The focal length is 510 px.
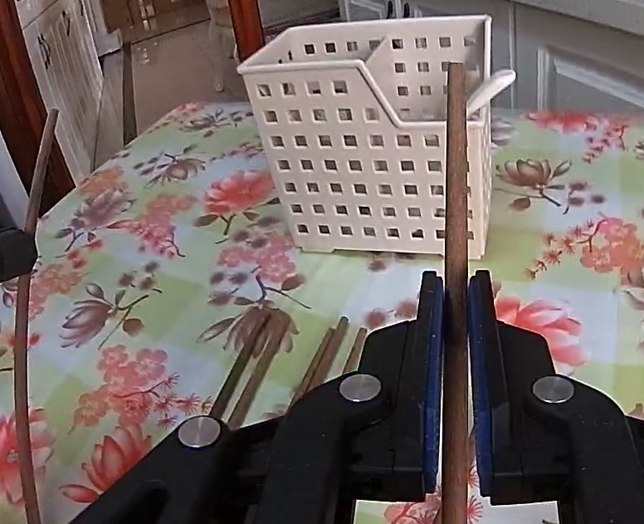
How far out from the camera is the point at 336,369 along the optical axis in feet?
0.989

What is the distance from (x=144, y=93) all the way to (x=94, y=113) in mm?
483

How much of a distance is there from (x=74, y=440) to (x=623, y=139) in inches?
20.40

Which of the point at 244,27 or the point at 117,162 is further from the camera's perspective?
the point at 244,27

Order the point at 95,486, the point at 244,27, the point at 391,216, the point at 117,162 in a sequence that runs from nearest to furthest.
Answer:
the point at 95,486 < the point at 391,216 < the point at 117,162 < the point at 244,27

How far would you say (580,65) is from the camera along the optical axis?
0.632m

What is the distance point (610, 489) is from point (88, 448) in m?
0.316

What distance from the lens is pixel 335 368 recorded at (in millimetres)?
303

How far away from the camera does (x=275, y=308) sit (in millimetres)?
355

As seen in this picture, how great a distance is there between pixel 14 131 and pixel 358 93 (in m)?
1.378

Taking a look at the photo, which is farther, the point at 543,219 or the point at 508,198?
the point at 508,198

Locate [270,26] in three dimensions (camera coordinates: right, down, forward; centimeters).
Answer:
(-18.9, -71.5, 148.3)

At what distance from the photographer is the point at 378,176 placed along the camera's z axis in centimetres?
32.0

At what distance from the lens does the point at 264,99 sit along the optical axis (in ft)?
1.014

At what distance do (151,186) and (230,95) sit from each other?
242.2 cm

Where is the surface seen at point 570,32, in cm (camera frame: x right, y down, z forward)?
(34.4, -32.1, 60.8)

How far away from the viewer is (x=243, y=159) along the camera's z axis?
53.2cm

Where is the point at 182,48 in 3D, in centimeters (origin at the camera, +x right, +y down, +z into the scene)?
(-121.3, -165.1, 384.6)

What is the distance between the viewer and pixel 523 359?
0.091 m

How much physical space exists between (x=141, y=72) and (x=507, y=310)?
3865 millimetres

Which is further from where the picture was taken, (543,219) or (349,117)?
(543,219)

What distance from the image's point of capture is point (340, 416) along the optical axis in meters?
0.082

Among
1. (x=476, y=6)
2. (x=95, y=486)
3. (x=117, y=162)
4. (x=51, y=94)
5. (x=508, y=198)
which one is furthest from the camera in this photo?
(x=51, y=94)
